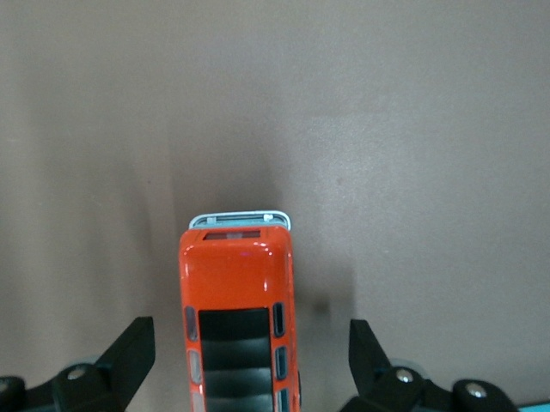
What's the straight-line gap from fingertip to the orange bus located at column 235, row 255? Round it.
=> 6 cm
